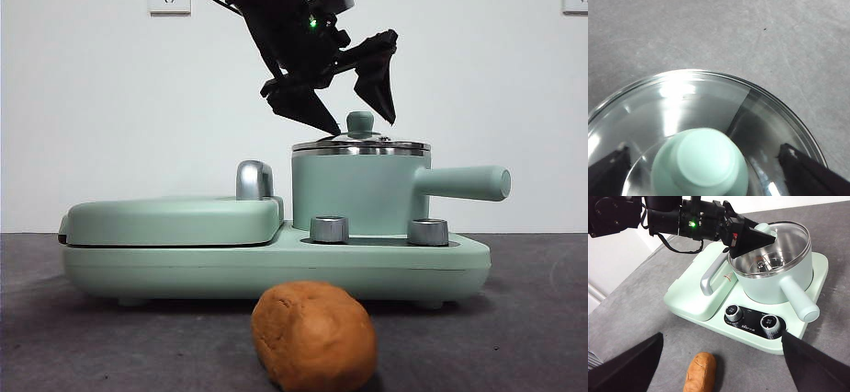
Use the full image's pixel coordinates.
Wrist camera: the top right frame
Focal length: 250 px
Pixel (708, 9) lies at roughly 438 mm from the camera.
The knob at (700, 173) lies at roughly 108 mm from the camera.
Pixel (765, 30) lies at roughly 429 mm from the camera.
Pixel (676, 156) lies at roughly 111 mm from the camera.
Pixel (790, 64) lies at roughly 397 mm from the camera.
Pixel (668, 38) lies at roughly 391 mm from the camera.
